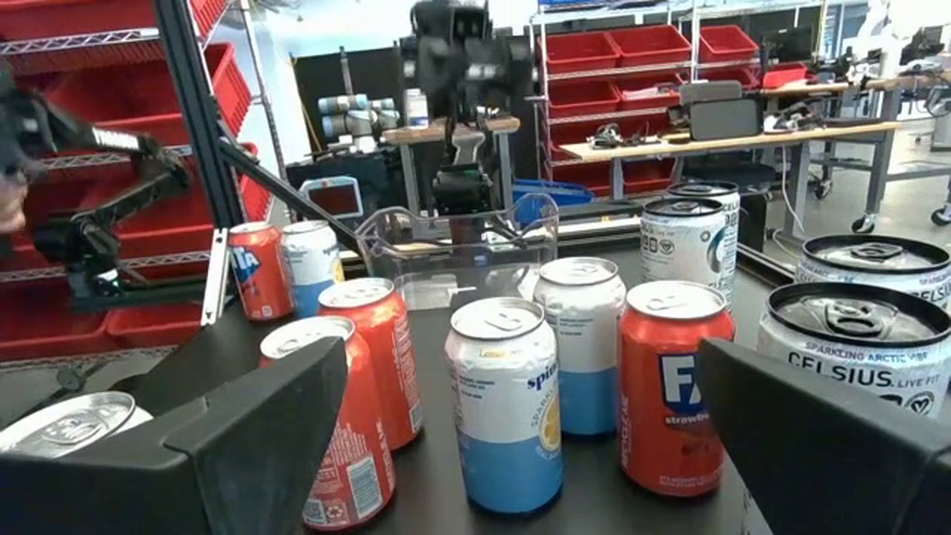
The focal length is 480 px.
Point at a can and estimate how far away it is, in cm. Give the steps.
Position in the image: (505, 401)
Opposite edges: (453, 410), (558, 402)
Apparent size = √((558 − 453)² + (410 − 402)²) = 105 px
Actual size ≈ 6.1 cm
Distance = focal length × actual size ÷ apparent size = 480 × 6.1 ÷ 105 = 27.9 cm
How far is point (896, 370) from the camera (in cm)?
15.5
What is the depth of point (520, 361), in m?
0.258
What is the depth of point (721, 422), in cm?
9.6
